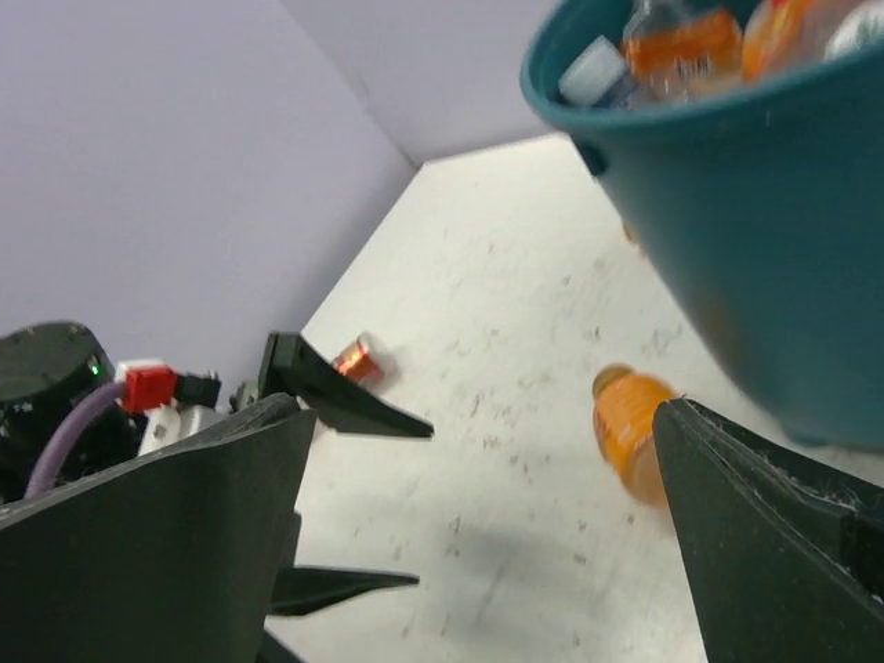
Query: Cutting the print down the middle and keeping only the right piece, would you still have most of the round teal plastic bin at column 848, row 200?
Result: yes
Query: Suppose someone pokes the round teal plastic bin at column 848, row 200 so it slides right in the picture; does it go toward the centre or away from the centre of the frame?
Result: away from the centre
